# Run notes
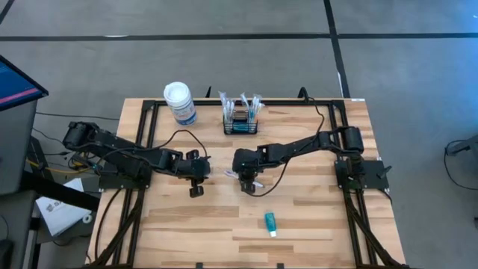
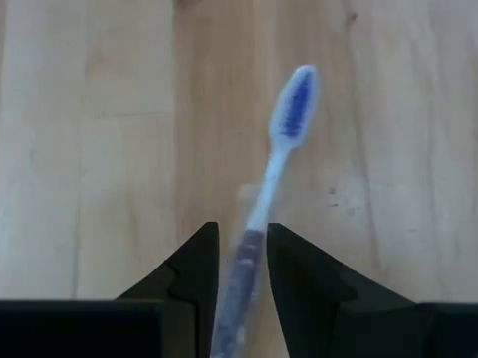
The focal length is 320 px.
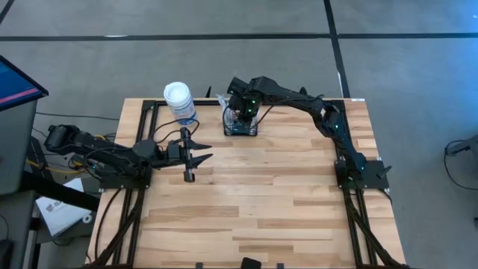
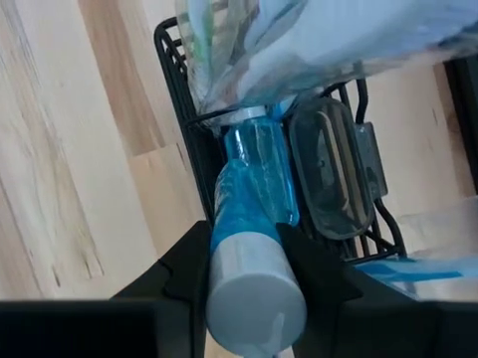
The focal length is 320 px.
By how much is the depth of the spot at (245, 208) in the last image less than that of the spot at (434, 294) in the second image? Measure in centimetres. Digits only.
2.3
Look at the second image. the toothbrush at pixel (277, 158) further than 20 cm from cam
no
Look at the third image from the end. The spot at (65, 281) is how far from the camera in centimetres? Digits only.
13.1
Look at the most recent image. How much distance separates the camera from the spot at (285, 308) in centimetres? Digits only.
6.9
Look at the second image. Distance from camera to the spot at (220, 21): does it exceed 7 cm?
yes
